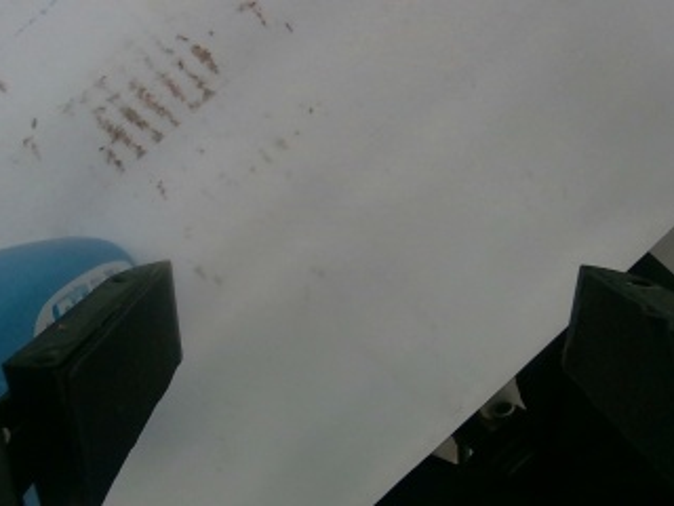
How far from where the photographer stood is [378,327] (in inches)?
9.85

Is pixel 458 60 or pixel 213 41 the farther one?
pixel 458 60

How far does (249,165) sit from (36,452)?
18.2 centimetres

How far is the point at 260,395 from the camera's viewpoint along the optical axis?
242 mm

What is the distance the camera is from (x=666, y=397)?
72 millimetres

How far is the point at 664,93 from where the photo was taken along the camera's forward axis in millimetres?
265

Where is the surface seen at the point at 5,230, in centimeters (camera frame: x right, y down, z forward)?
(-15.8, -1.1, 21.2)

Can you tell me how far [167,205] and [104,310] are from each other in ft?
0.514

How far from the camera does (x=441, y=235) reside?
0.251 metres

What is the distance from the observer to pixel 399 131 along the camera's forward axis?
24.1 centimetres

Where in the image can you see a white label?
(66, 298)

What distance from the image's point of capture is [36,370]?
0.059 meters

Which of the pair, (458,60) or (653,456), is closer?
(653,456)

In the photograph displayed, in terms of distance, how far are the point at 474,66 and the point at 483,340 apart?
0.493 ft

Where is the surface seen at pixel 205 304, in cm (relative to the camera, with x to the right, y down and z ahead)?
(-6.7, 2.6, 23.2)

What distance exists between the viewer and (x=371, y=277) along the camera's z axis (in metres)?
0.247

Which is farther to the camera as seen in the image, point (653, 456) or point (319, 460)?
point (319, 460)

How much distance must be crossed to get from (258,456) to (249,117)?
17.9cm
